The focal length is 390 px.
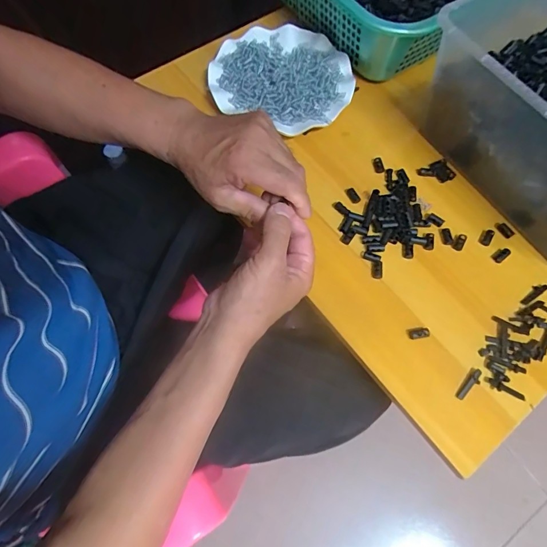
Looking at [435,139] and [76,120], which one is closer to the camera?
[76,120]

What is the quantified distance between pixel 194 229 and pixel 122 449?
0.31 metres

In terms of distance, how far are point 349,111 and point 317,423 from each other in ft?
1.28

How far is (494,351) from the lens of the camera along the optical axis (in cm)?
39.7

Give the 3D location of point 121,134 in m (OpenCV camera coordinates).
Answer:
(-0.140, -0.127, 0.363)

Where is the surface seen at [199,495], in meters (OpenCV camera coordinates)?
(-0.065, 0.195, 0.347)

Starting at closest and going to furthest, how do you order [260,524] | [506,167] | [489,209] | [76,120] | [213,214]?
[76,120]
[506,167]
[489,209]
[213,214]
[260,524]

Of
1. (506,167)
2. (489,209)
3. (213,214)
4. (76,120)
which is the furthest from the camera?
(213,214)

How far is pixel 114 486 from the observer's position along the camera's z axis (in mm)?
289

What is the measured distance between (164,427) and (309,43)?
50.7 centimetres

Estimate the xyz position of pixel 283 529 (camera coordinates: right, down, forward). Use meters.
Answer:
(0.020, 0.505, 0.778)

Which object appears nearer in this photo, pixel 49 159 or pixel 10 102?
pixel 10 102

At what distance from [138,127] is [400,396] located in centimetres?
34.8

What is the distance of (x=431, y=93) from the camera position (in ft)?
1.56

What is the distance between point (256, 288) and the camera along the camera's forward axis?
0.992 ft

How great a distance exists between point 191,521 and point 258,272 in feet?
0.73

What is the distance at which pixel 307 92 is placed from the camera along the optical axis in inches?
19.53

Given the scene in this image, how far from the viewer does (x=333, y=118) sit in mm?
476

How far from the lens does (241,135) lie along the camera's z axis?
312mm

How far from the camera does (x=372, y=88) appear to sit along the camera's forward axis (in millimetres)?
536

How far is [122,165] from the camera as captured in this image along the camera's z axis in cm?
51.2

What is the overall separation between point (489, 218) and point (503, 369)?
175 millimetres

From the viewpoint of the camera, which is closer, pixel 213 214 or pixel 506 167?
pixel 506 167
